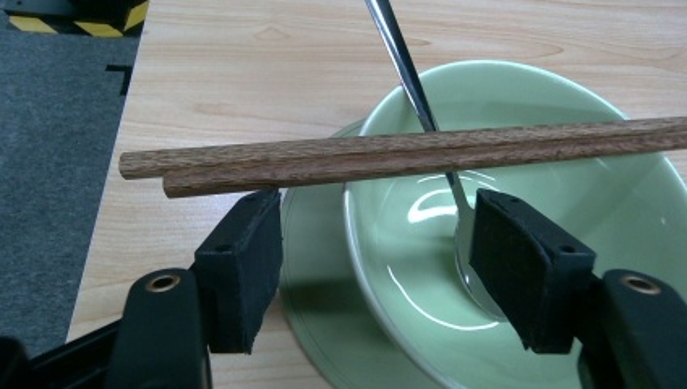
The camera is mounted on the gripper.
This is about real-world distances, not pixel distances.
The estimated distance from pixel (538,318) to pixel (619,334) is 0.6 inches.
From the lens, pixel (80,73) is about 36.9 inches away.
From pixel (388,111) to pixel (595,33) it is 9.2 inches.
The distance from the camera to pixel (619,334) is 2.2 inches.
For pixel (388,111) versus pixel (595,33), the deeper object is pixel (595,33).
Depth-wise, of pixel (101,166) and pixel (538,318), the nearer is pixel (538,318).
